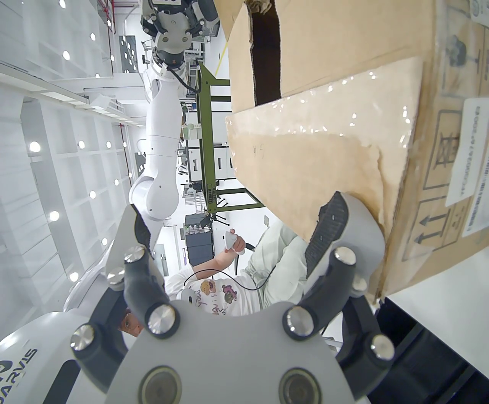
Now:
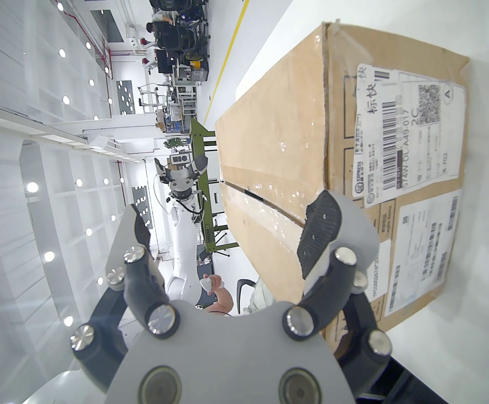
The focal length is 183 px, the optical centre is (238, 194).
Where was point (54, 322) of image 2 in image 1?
[60, 277]
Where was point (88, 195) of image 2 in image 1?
[91, 158]
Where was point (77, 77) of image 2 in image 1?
[78, 30]
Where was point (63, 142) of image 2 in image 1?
[64, 100]
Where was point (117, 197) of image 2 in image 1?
[120, 162]
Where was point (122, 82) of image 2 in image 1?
[125, 37]
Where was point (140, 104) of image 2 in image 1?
[144, 61]
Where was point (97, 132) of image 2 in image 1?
[99, 91]
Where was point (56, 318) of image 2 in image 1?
[62, 273]
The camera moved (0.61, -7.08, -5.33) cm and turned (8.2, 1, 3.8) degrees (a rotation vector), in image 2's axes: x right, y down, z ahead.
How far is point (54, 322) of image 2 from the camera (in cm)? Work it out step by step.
Same point in image 1: (60, 277)
Lens distortion: too large to triangulate
Depth ≈ 379.0 cm
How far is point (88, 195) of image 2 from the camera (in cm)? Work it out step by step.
Same point in image 1: (91, 158)
Lens distortion: small
Without the rotation = (91, 158) rotated by (-8.2, -1, -3.8) degrees = (87, 194)
Parallax in x = 87 - 88 = -1 px, too small to triangulate
Depth ≈ 523.8 cm
